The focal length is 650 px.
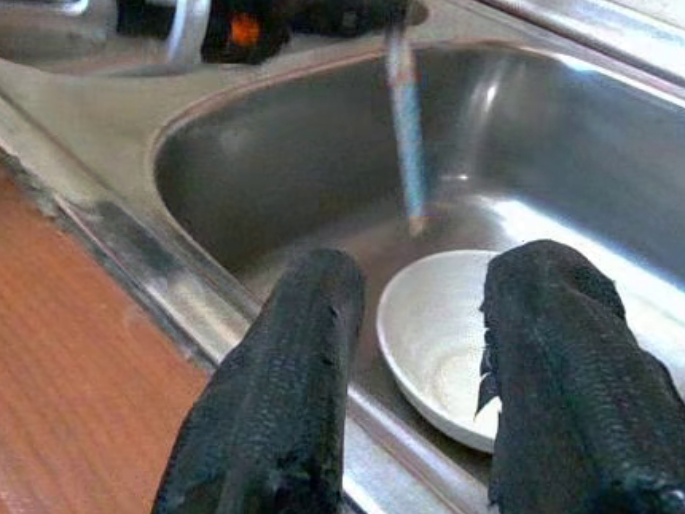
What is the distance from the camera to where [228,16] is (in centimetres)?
24.8

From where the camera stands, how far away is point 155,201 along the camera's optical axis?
25.7 centimetres

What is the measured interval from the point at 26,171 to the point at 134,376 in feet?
0.372

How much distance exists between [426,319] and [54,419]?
0.962 ft

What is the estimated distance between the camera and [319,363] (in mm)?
72

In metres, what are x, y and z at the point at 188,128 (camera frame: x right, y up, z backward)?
(-0.080, 0.067, -0.333)

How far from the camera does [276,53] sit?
10.56 inches

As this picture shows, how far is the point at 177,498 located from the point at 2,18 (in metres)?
0.218

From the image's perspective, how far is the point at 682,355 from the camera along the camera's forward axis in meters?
0.463

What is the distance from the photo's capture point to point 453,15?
0.528 m

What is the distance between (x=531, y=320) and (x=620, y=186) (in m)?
0.459

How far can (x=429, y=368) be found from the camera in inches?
16.50

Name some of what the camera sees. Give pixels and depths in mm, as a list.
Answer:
- bowl [442,341]: 434 mm

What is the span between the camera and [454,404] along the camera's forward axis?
40.2 centimetres

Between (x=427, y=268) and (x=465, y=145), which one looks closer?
(x=427, y=268)

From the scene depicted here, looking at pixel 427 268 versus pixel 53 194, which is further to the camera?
pixel 427 268

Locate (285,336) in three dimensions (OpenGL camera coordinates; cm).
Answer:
(-0.6, -0.9, -7.5)

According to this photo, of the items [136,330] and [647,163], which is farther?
[647,163]
